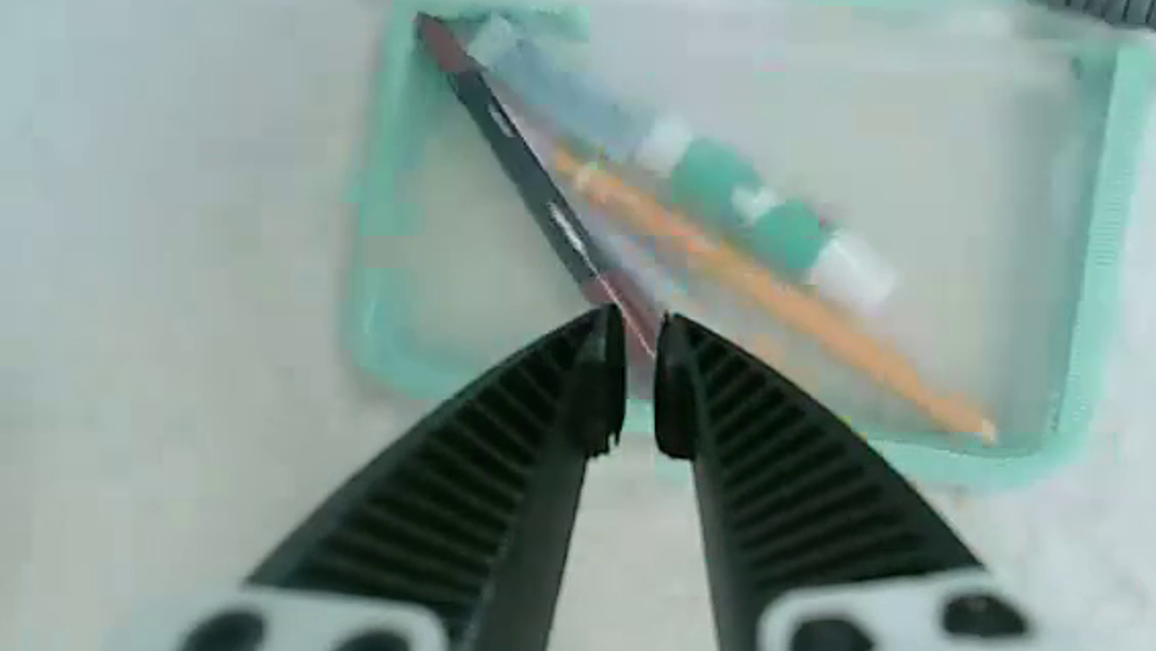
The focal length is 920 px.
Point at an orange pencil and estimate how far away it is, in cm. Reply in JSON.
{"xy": [616, 197], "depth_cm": 28.7}
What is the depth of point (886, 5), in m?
0.283
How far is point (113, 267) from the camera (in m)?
0.310
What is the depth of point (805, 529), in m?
0.092
